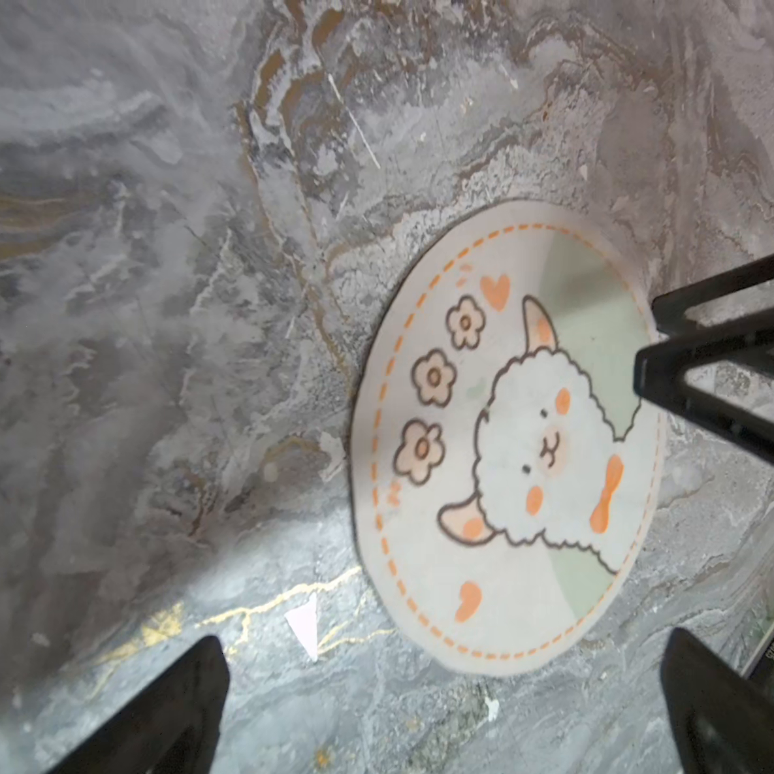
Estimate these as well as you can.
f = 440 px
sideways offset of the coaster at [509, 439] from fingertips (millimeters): 25 right
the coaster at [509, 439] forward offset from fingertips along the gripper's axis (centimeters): 8.6
